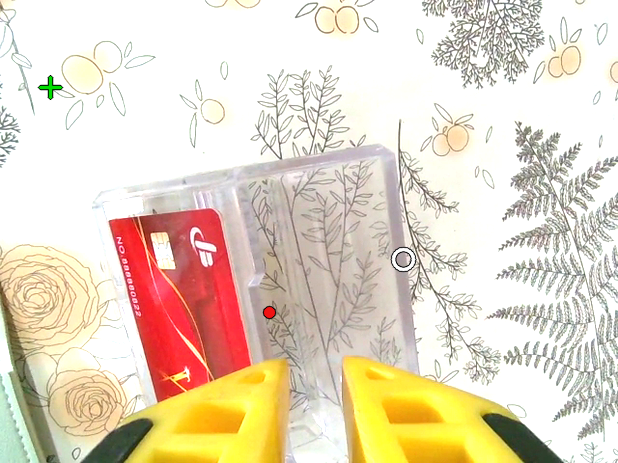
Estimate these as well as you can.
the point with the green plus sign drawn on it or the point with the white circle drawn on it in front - The point with the green plus sign drawn on it.
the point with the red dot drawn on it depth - 14.4 cm.
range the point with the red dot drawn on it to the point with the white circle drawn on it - 5.7 cm.
